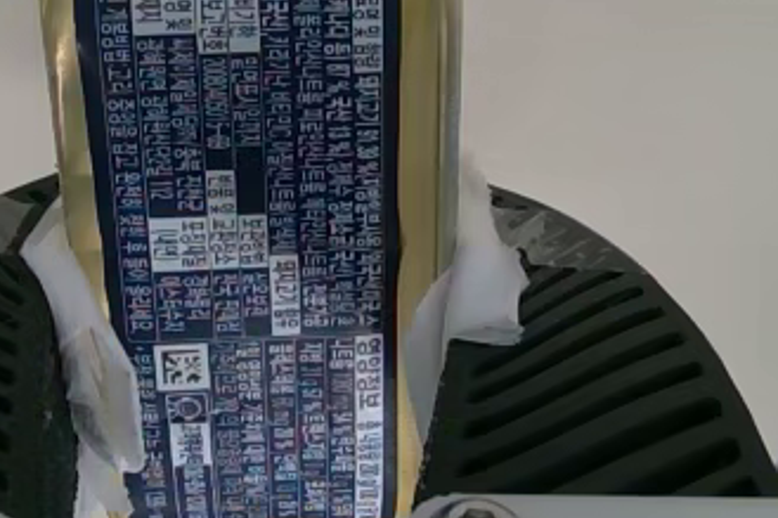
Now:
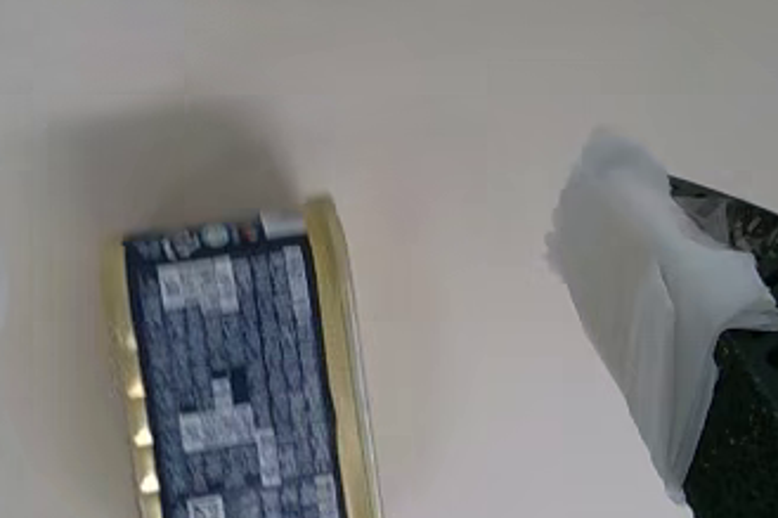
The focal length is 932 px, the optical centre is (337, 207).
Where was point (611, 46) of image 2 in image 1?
[720, 193]
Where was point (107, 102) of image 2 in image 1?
hidden
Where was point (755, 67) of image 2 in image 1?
out of view
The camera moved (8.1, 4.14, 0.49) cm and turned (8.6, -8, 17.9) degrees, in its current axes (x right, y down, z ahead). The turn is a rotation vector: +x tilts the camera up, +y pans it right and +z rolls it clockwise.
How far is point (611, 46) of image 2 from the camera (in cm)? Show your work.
Match in image 1: (720, 193)
Lens distortion: small
Without the rotation = (720, 193) rotated by (-8.6, 8, -17.9) degrees = (877, 188)
Shift in x = 877 - 611 = 266 px
Pixels from centre = 877 - 337 = 540 px
Depth = (focal length * move right - pixels from centre * move ahead) / shift = (932 * 8.1 - 540 * 0.49) / 266 = (7549.2 - 264.6) / 266 = 7284.6 / 266 = 27.4 cm
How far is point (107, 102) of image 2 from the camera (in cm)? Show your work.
Match in image 1: hidden, so can't triangulate
Depth by eye: about 23.6 cm
